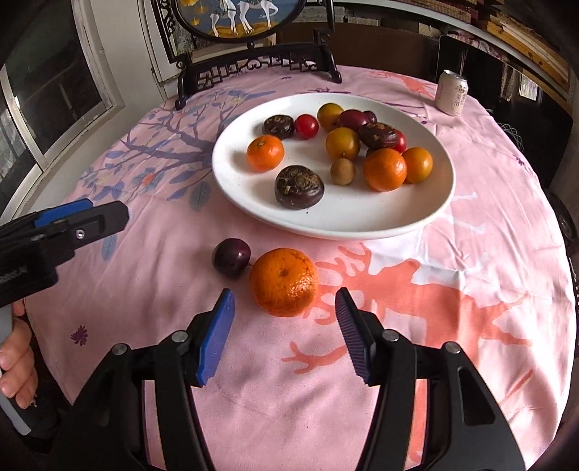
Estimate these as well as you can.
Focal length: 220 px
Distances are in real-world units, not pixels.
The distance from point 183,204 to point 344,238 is 170 millimeters.
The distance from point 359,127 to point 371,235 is 141 millimeters.
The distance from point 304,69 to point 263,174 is 413 millimeters.
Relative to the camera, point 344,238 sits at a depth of 138 millimeters.
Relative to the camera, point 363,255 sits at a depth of 165 millimeters.
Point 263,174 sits 220 millimeters from the camera.
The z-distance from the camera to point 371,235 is 135 millimeters.
